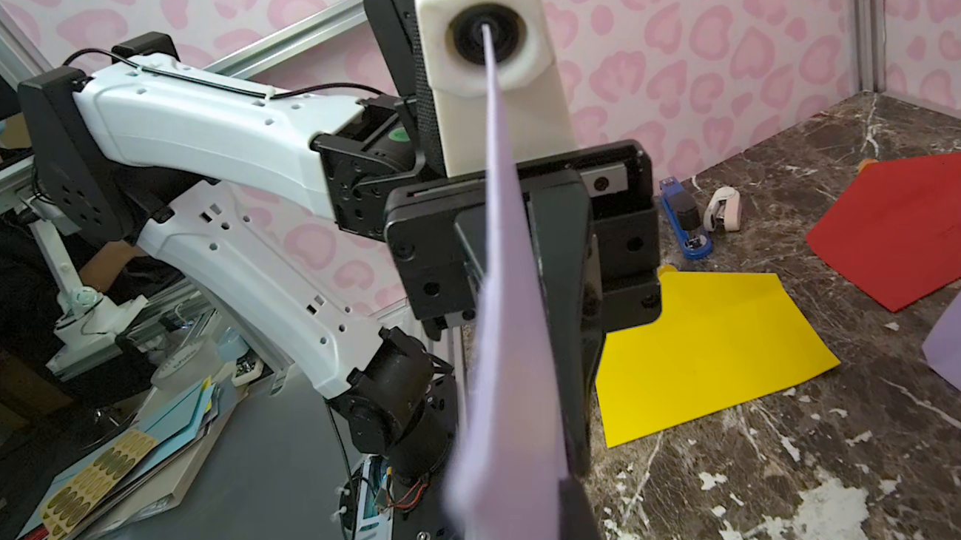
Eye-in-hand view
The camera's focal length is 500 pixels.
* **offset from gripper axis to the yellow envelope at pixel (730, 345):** right by 179 mm / down by 237 mm
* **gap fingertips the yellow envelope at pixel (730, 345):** 449 mm
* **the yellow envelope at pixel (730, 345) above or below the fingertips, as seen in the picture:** above
